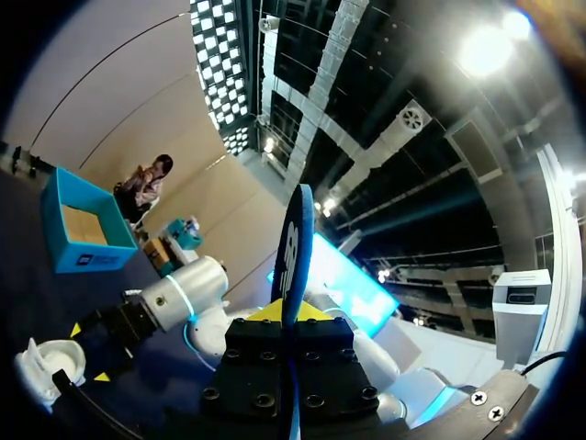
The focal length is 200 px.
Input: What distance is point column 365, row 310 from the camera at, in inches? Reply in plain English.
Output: The depth of point column 365, row 310 is 52.7 in.
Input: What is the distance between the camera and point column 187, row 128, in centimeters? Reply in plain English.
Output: Along the camera's viewing axis, point column 187, row 128 is 195.6 cm out.
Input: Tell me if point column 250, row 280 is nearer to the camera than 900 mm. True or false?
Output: false
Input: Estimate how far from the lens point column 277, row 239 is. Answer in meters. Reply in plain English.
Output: The distance from the camera to point column 277, row 239 is 2.250 m.
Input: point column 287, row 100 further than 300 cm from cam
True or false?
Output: true
